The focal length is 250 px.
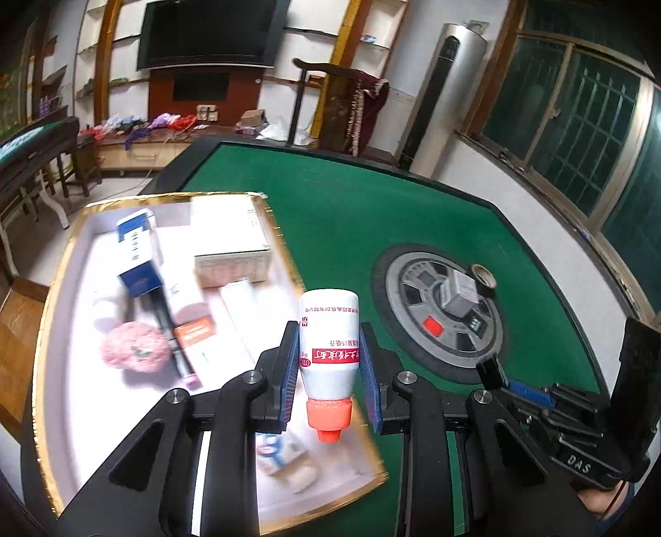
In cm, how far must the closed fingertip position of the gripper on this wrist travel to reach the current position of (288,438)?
7.8

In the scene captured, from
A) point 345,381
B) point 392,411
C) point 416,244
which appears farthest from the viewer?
point 416,244

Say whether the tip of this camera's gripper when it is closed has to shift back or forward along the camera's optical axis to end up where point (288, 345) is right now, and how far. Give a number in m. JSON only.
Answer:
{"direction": "back", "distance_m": 0.033}

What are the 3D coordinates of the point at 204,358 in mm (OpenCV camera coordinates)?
(-88, 63, 160)

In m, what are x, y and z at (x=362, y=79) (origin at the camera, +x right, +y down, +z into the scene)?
(0.154, -0.843, 0.891)

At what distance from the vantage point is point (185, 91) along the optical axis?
4.909ft

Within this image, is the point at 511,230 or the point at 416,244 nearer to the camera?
the point at 416,244

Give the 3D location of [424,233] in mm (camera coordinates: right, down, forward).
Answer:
(169, -64, 418)

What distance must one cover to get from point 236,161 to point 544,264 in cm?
145.8

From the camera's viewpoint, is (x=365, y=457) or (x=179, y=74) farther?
(x=179, y=74)

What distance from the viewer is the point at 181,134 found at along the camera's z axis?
5.038ft

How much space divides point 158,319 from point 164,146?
194.3cm

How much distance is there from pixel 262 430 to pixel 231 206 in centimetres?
23.7

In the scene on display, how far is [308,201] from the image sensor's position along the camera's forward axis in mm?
391

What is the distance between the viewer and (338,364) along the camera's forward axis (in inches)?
3.93

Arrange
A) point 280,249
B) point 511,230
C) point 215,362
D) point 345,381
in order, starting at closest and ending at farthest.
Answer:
point 345,381
point 215,362
point 280,249
point 511,230

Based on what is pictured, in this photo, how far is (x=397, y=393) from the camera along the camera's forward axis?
0.073m

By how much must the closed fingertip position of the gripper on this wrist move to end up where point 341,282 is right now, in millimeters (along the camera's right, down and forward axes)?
(16, -21, 153)

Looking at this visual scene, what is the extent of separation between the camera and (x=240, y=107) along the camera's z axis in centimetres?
171.2

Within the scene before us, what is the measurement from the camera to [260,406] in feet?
0.224

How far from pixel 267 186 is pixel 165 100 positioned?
2.175 metres

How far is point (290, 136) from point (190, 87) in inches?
57.49

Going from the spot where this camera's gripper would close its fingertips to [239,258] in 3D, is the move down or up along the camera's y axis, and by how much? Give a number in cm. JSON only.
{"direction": "up", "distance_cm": 4.5}

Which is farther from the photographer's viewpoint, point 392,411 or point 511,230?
point 511,230

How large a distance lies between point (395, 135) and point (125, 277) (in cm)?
226.4

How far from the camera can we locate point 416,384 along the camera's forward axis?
7.3cm

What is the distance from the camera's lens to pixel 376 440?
0.552 feet
